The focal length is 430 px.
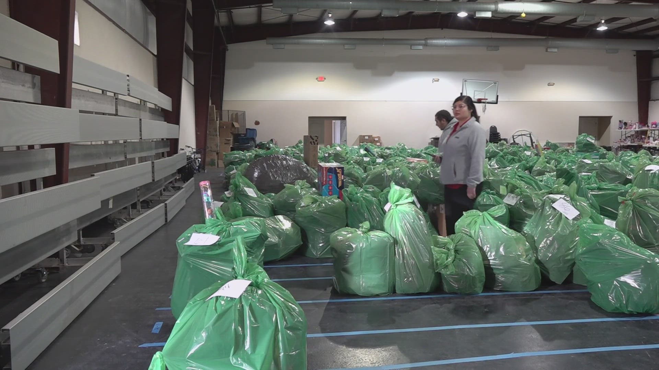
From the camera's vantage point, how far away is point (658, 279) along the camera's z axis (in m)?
2.28

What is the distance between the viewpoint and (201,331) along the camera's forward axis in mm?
1270

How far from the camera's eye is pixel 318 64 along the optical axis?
50.6ft

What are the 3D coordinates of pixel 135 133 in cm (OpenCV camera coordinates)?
(-181, -48, 402)

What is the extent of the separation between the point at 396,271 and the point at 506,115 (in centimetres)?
1531

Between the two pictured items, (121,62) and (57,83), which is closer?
(57,83)

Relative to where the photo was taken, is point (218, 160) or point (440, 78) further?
point (440, 78)

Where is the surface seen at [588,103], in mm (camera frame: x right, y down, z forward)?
(10024, -3169, 16703)

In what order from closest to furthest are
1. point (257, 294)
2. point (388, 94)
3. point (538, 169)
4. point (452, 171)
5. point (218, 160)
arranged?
point (257, 294)
point (452, 171)
point (538, 169)
point (218, 160)
point (388, 94)

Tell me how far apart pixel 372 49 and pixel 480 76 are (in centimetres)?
423

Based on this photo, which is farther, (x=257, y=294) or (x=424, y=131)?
(x=424, y=131)

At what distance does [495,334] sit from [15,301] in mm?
2595

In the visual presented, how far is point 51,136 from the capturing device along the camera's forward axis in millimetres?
2197

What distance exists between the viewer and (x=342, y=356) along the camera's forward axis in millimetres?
1925

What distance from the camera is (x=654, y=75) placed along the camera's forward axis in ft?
54.8

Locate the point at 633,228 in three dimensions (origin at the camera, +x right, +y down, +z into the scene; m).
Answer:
(1.98, 0.28, 2.81)

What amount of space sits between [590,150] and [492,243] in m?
7.16

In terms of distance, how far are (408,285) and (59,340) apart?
1853 millimetres

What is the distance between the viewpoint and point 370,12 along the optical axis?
1445 centimetres

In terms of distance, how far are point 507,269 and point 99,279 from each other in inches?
98.3

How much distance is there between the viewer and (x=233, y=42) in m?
15.0

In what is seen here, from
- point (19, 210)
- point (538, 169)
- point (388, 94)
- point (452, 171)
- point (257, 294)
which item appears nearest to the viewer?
point (257, 294)

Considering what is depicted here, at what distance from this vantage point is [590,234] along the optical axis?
2451 millimetres
